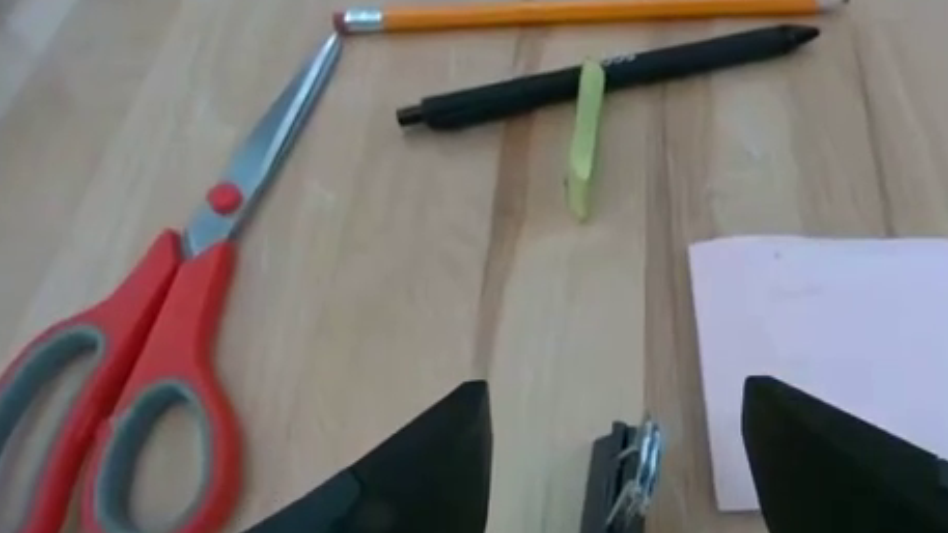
the red-handled scissors at (121, 390) left-right offset from the gripper axis: 0.13 meters to the left
the small black binder clip at (619, 507) gripper-relative location: 0.01 meters to the right, 0.05 meters down, 0.04 meters forward
TCP lateral offset to the black pen at (617, 73): 0.01 meters to the right
forward reach from the gripper tips to the orange pencil at (588, 7): 0.17 meters
fingertips to the yellow-green eraser at (588, 135) along approach axis: 0.10 meters
